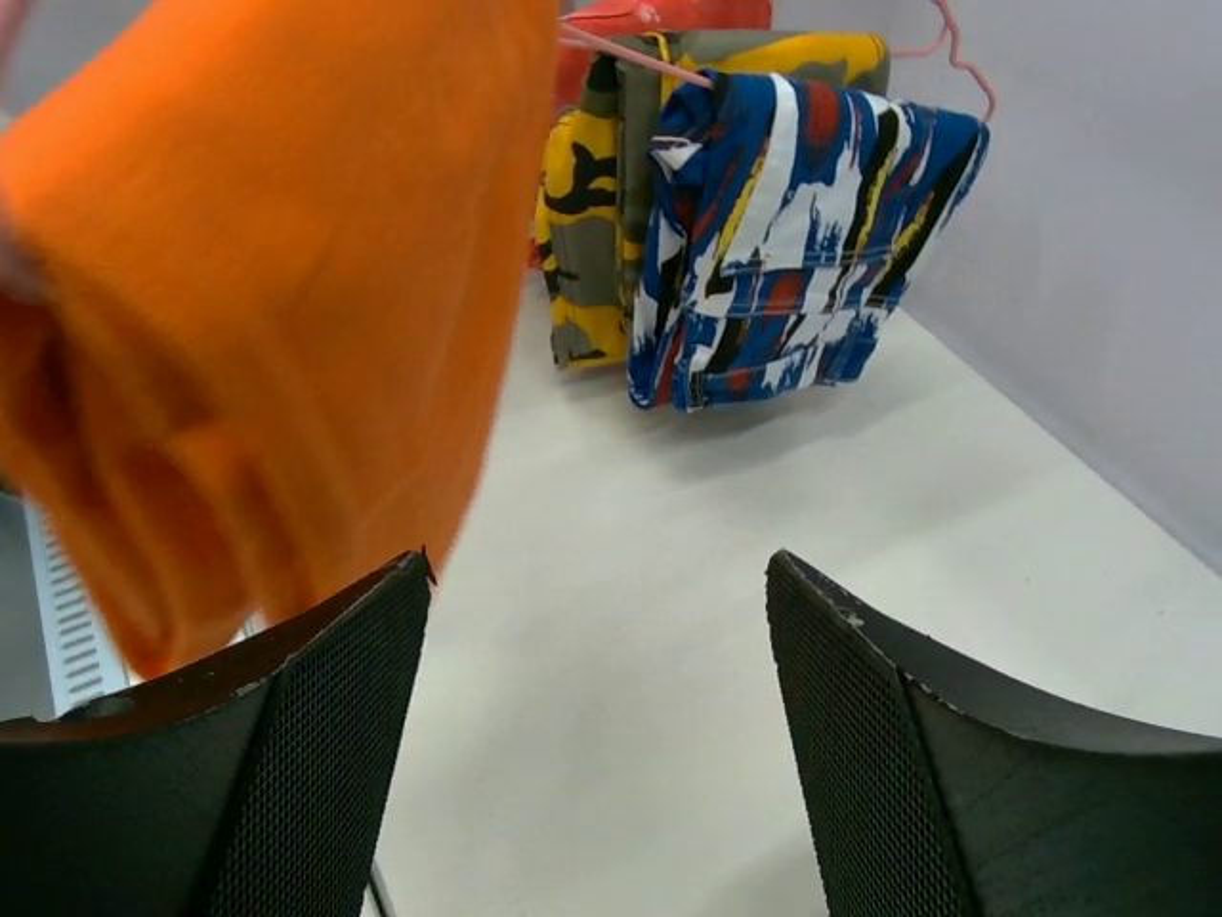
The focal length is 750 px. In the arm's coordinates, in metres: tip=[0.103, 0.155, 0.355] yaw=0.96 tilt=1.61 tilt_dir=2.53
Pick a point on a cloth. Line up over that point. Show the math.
Cloth: pixel (596, 191)
Going straight down, the gripper lands: below the picture
Offset right in the picture ≈ 0.019 m
Offset up in the picture ≈ 0.417 m
Picture right, in the arm's axes = (cos(yaw), sin(yaw)) = (cos(0.96), sin(0.96)) = (0.574, 0.819)
Picture up, in the arm's axes = (-sin(yaw), cos(yaw)) = (-0.819, 0.574)
Move = offset right * picture right + offset up * picture up = 0.019 * (0.574, 0.819) + 0.417 * (-0.819, 0.574) = (-0.331, 0.255) m
Target = tip + move = (0.103, 0.155) + (-0.331, 0.255) = (-0.228, 0.410) m
Distance to move = sqrt((-0.331)^2 + 0.255^2) = 0.418 m
Already lined up (within 0.02 m)? 0.418 >= 0.02, so no
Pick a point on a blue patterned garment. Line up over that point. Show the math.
Blue patterned garment: pixel (808, 195)
Going straight down, the gripper lands: below the picture
Offset right in the picture ≈ 0.153 m
Offset up in the picture ≈ 0.369 m
Picture right, in the arm's axes = (cos(yaw), sin(yaw)) = (cos(0.96), sin(0.96)) = (0.574, 0.819)
Picture up, in the arm's axes = (-sin(yaw), cos(yaw)) = (-0.819, 0.574)
Move = offset right * picture right + offset up * picture up = 0.153 * (0.574, 0.819) + 0.369 * (-0.819, 0.574) = (-0.214, 0.337) m
Target = tip + move = (0.103, 0.155) + (-0.214, 0.337) = (-0.111, 0.492) m
Distance to move = sqrt((-0.214)^2 + 0.337^2) = 0.399 m
Already lined up (within 0.02 m)? 0.399 >= 0.02, so no
